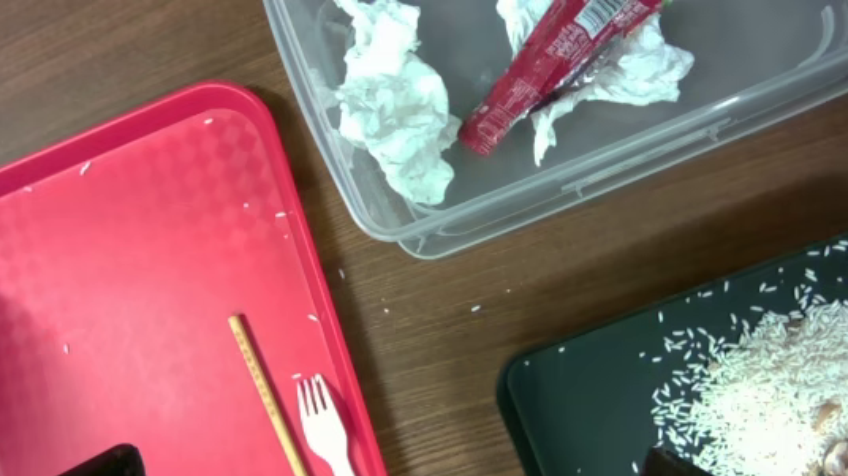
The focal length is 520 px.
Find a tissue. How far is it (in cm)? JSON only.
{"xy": [397, 124], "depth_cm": 29.3}
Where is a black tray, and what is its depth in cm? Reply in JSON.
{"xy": [576, 404], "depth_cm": 31.4}
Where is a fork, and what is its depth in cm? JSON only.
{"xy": [320, 418], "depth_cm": 33.1}
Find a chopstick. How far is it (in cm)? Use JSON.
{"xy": [257, 372], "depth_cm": 34.2}
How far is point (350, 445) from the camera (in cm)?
33.1
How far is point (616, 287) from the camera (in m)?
0.315
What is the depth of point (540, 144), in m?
0.308
